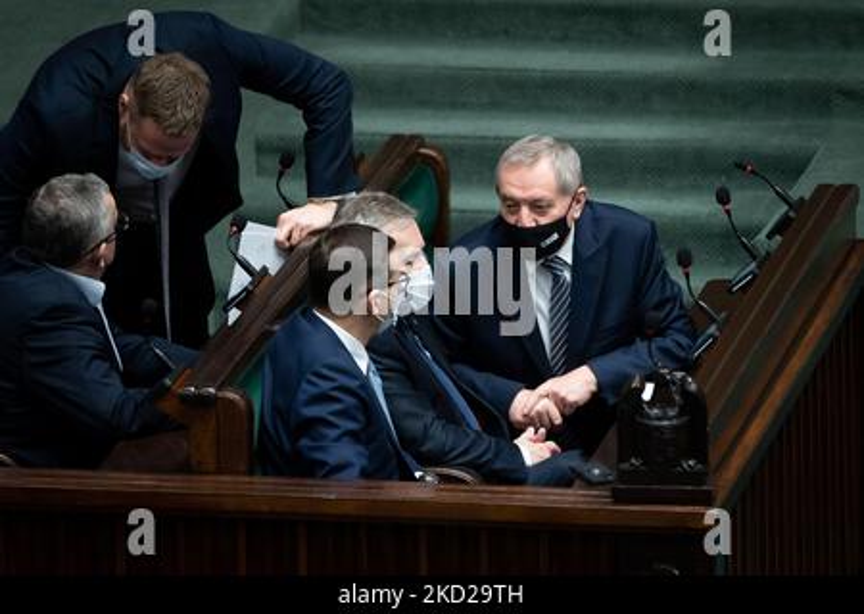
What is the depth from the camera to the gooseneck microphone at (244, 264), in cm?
1338.3
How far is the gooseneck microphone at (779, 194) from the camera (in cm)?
1379.7
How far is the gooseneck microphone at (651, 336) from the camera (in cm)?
1304.7
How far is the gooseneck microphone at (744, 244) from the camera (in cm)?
1372.7
